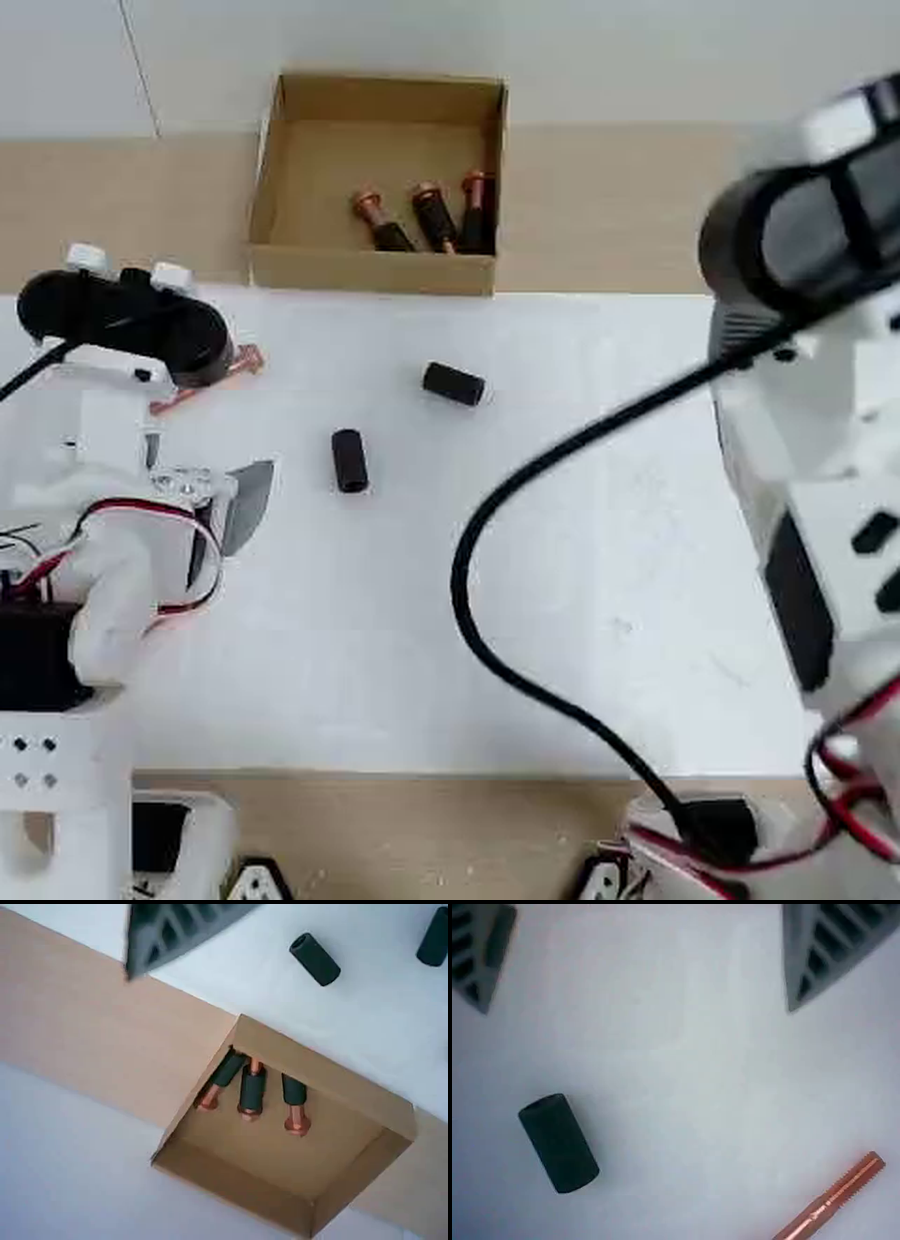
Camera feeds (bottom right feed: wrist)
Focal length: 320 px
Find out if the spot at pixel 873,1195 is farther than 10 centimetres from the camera Yes.
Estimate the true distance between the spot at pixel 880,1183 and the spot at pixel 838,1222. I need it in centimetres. Roughly 4.1 centimetres.
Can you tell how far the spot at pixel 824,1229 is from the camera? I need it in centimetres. Roughly 22.2 centimetres.
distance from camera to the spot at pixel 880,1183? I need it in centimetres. Roughly 22.6 centimetres.
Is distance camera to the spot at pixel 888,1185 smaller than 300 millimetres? Yes.
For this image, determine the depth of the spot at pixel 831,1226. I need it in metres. Roughly 0.221 metres.
